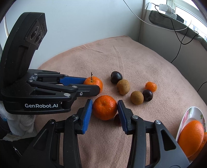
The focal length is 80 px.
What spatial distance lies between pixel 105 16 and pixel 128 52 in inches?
7.00

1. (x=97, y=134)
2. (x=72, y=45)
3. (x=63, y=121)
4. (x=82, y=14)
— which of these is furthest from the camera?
(x=72, y=45)

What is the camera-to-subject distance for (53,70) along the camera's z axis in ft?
0.672

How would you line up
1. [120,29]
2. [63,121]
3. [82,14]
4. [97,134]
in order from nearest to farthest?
[63,121] < [97,134] < [82,14] < [120,29]

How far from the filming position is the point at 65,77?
13.3 cm

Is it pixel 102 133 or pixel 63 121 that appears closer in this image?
pixel 63 121

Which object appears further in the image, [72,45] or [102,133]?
[72,45]

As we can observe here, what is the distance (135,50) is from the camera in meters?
0.267

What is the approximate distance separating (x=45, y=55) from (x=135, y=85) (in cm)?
29.6

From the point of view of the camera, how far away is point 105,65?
21.2 cm

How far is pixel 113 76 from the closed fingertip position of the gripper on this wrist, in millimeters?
64

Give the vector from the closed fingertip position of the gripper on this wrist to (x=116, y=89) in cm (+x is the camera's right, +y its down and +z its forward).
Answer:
(2.5, -2.0, 3.5)

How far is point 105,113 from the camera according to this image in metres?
0.108

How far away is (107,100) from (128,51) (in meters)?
0.214

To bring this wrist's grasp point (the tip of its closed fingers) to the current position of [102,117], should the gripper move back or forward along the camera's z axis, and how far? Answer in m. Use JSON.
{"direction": "back", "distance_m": 0.019}

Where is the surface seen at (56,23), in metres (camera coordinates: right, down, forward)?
(-0.145, -0.181, 0.162)

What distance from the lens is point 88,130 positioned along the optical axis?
4.36 inches

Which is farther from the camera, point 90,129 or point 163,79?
point 163,79

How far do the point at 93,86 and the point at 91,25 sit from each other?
0.815 ft

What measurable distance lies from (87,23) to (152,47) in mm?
379

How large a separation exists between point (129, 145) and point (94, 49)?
0.952 ft

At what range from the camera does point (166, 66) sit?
0.212 meters

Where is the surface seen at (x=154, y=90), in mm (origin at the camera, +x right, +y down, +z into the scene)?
(110, 19, 147)

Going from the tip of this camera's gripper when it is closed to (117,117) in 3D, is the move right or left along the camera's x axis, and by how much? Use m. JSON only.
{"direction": "right", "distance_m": 0.020}

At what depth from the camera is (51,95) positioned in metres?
0.060

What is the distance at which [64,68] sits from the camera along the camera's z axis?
206 millimetres

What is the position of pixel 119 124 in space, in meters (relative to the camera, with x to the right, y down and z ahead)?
(0.023, 0.065, 0.109)
